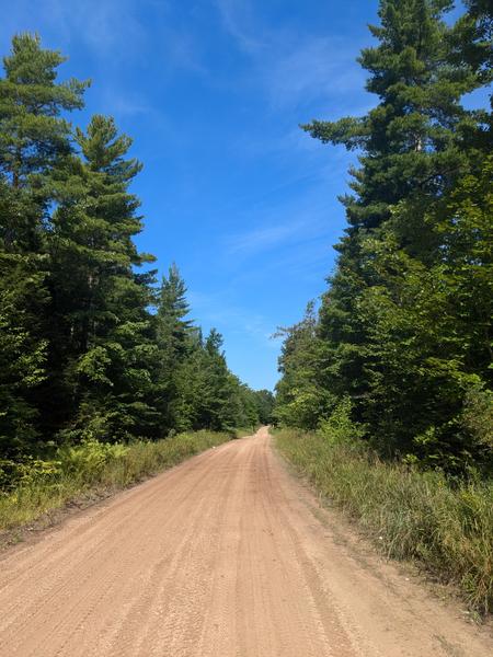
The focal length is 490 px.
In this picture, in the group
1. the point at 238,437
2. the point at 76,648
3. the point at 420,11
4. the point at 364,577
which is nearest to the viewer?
the point at 76,648

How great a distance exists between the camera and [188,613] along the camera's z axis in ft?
15.0

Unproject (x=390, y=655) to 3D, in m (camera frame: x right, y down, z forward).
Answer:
(1.09, 2.49, 3.74)

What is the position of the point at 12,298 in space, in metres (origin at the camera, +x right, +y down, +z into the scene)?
(-5.73, -0.74, 12.05)

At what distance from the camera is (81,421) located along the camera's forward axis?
19.9 m

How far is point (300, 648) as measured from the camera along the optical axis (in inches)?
151

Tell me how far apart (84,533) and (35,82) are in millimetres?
16913

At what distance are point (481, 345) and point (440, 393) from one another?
1.29 metres

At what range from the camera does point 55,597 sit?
16.6ft

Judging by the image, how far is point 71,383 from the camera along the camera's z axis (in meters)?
19.8

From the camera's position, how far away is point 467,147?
1330 cm

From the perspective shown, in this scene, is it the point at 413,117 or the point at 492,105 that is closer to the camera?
the point at 492,105

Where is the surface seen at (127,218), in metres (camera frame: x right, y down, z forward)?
(-5.97, -5.53, 24.72)

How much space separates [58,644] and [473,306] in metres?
7.71

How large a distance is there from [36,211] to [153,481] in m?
9.75

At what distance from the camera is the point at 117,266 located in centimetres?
2389

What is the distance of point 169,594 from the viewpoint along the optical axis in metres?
5.08

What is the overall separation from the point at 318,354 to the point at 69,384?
13323 mm

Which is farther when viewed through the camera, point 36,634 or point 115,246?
point 115,246

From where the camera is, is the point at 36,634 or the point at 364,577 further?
the point at 364,577

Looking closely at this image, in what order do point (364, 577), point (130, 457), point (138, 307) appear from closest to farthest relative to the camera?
point (364, 577)
point (130, 457)
point (138, 307)

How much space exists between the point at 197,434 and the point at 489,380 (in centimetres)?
3013

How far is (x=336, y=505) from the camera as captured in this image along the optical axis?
9.64 meters
